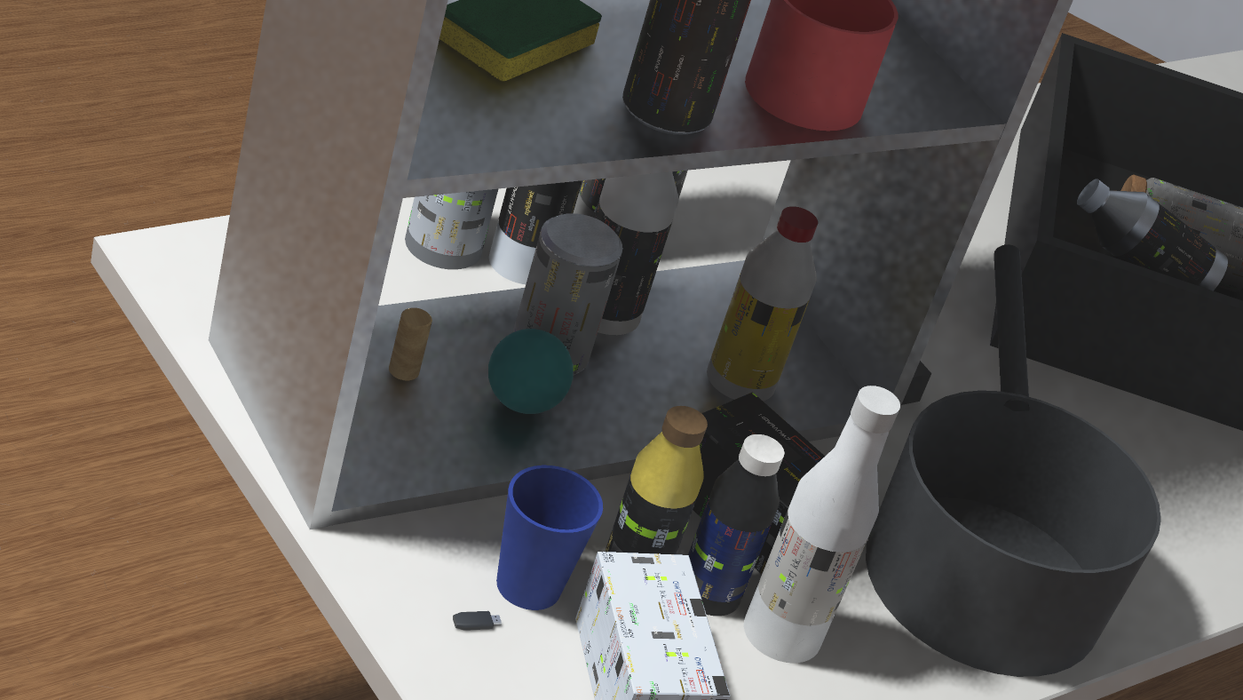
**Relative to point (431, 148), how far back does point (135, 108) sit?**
5.4 feet.

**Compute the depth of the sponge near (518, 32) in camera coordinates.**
5.1 feet.

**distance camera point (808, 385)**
6.2 feet.

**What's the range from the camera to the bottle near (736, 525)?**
5.3 feet.

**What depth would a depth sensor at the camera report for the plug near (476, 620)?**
5.2 feet.

